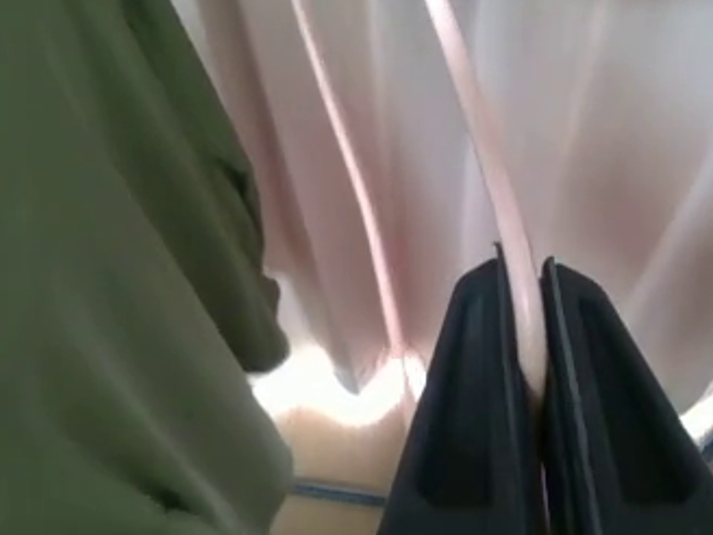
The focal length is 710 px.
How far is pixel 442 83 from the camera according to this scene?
0.655m

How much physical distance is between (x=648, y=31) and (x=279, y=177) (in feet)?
1.325

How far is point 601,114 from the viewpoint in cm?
67.6

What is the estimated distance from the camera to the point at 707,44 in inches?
23.31

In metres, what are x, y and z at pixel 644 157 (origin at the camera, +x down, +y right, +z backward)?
(-0.119, 0.308, -0.723)

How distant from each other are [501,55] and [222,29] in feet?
0.783

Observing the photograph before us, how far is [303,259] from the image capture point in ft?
3.040

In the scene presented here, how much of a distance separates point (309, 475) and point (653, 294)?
572mm

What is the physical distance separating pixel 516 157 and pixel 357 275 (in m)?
0.299

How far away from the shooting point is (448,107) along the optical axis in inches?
26.79

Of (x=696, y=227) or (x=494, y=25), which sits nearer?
(x=494, y=25)

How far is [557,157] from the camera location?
73.4 centimetres

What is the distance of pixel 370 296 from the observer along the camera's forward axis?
3.257 feet

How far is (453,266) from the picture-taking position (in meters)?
0.909

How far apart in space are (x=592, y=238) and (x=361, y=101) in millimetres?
348

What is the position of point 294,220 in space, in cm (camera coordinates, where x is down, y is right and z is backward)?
(-5.4, -6.8, -85.9)

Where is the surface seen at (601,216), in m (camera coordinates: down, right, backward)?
(-0.062, 0.293, -0.815)

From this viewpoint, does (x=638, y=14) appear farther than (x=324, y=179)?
No

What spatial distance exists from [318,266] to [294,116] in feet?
0.906

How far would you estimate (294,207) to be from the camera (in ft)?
2.753
